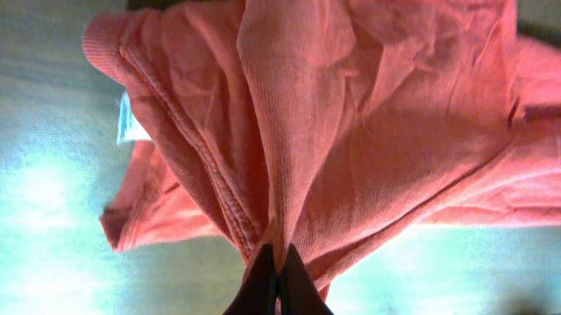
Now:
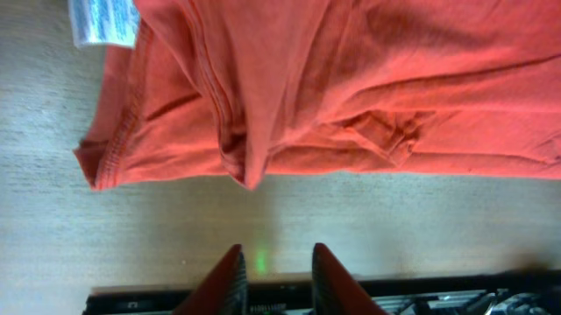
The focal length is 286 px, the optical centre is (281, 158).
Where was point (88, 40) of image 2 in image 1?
[126, 137]
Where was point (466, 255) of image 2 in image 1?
[457, 302]
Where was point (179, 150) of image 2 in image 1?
[187, 215]
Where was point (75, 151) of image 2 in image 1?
[100, 218]
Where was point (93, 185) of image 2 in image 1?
[115, 246]
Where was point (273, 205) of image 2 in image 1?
hidden
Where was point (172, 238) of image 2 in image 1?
[175, 296]
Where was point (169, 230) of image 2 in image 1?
[173, 288]
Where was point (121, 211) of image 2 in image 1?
[131, 271]
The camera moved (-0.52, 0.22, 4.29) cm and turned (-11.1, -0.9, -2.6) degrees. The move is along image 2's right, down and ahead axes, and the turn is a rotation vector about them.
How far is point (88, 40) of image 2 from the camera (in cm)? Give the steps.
Match in image 1: (126, 137)
Lens distortion: small
Without the rotation = (126, 137) rotated by (11.1, 0.9, 2.6) degrees = (129, 73)
Disparity in x = 129 - 88 = 41 px
Pixels from centre = 129 - 281 = -152 px
Depth = (focal length * move right - pixels from centre * move ahead) / disparity = (286 * (-0.52) - (-152) * 4.29) / 41 = (-148.72 - (-652.08)) / 41 = 503.36 / 41 = 12.3 cm
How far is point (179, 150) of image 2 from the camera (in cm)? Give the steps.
Match in image 1: (187, 215)
Lens distortion: small
Without the rotation = (187, 215) rotated by (11.1, 0.9, 2.6) degrees = (192, 155)
Disparity in x = 192 - 179 = 13 px
Pixels from centre = 192 - 281 = -89 px
Depth = (focal length * move right - pixels from centre * move ahead) / disparity = (286 * (-0.52) - (-89) * 4.29) / 13 = (-148.72 - (-381.81)) / 13 = 233.09 / 13 = 17.9 cm
